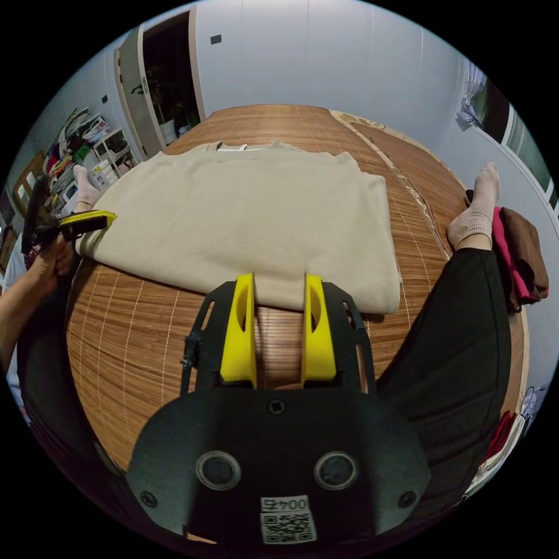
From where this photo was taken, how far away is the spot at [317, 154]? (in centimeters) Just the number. 41.1
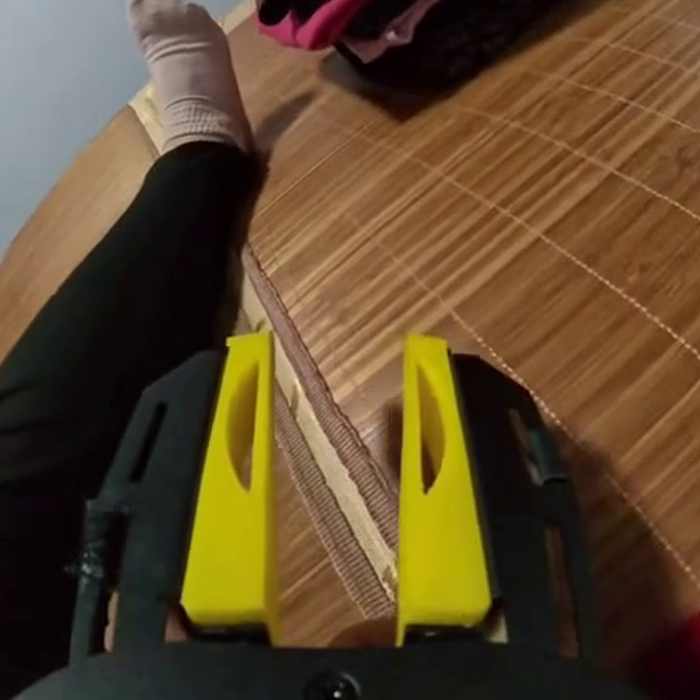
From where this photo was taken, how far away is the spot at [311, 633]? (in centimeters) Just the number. 22.5
